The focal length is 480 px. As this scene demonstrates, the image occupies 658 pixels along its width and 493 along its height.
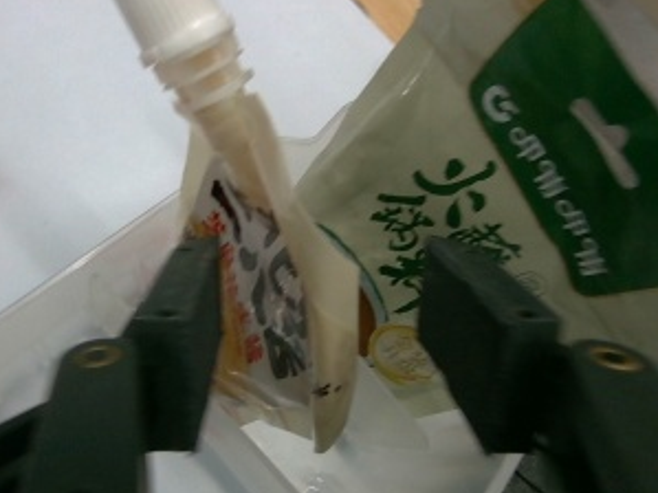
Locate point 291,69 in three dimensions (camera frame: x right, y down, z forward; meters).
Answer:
(-0.024, -0.110, 0.294)

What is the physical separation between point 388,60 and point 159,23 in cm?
10.3

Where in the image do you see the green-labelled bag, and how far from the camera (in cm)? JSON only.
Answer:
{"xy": [522, 199], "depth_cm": 15.1}

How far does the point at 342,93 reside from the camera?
0.303 metres

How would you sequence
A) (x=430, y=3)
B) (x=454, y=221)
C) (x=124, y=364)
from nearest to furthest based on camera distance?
1. (x=124, y=364)
2. (x=430, y=3)
3. (x=454, y=221)

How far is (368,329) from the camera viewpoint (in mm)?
194

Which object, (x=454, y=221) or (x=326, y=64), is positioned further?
(x=326, y=64)

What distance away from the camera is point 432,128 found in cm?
16.4

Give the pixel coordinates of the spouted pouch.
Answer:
(265, 252)

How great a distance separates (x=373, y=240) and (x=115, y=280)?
11.4cm

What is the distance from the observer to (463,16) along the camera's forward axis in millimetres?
137

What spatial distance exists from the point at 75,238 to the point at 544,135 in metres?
0.192

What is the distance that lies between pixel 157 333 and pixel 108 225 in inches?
6.81

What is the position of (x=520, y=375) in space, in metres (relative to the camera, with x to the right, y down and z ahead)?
(0.029, 0.020, 0.076)

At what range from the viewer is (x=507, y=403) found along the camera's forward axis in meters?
0.077

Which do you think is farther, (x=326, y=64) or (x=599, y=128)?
(x=326, y=64)

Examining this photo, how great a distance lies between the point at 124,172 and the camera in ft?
0.752

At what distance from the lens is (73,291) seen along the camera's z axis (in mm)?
177

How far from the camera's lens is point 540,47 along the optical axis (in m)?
0.123
